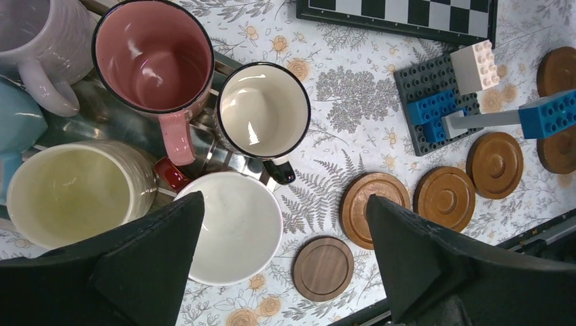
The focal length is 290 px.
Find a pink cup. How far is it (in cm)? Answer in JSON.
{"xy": [153, 51], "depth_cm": 30.3}
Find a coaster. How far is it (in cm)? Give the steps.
Pixel: (322, 271)
Edges: (323, 238), (323, 301)
Size in pixels = 301 - 238 = 63 px
Real size ≈ 8.7 cm
Depth = focal length * real size / size in pixels = 290 * 8.7 / 63 = 40.0 cm
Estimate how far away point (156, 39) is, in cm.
27.7
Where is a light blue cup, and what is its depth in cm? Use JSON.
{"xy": [22, 122], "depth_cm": 24.3}
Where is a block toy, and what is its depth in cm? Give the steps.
Pixel: (473, 58)
Edges: (470, 46), (480, 89)
Size in pixels = sqrt((480 - 470)^2 + (89 - 46)^2) = 44 px
Real size ≈ 6.1 cm
Depth = focal length * real size / size in pixels = 290 * 6.1 / 44 = 40.2 cm
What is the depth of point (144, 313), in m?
0.089
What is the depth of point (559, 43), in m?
0.505
